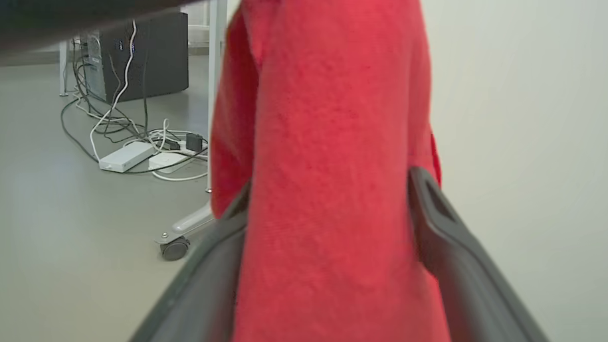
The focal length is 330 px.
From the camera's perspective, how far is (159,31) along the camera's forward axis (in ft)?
6.231

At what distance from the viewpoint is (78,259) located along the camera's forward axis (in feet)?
2.735

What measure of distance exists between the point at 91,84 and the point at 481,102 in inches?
76.03

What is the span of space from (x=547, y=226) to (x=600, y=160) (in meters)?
0.134

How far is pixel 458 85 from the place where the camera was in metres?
0.512

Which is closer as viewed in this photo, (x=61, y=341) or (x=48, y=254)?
(x=61, y=341)

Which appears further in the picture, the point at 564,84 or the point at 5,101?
the point at 5,101

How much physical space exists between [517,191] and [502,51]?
232mm

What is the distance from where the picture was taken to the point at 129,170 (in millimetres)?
1224

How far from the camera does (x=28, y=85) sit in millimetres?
1929

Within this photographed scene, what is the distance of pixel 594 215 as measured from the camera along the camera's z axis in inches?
17.77

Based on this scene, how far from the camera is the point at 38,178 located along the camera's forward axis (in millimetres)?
1125

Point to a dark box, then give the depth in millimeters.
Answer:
(142,54), 1849 millimeters

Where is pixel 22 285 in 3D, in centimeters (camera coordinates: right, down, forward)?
(-60.4, 24.7, 75.4)

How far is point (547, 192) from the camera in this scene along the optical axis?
48.2 cm

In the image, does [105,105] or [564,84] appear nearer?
[564,84]

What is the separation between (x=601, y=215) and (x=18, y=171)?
1.562 metres

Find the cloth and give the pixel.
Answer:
(334, 220)

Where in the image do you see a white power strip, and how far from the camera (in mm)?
[124, 155], 1264 mm

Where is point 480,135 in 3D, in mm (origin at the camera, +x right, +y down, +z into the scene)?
(297, -59, 515)
